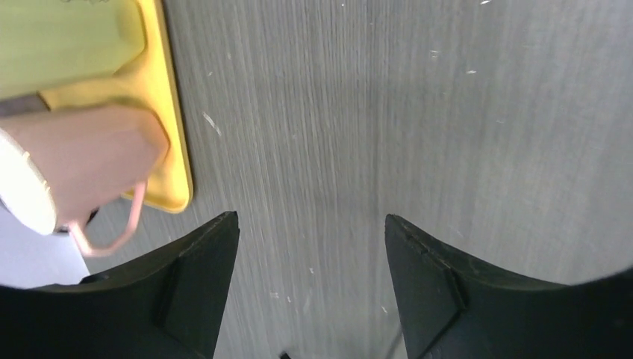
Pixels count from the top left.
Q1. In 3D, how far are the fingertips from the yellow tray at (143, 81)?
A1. 0.235 meters

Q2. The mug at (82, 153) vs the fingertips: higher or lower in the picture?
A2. higher

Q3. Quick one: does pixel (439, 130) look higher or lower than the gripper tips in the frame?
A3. higher

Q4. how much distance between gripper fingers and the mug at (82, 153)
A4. 0.190 meters

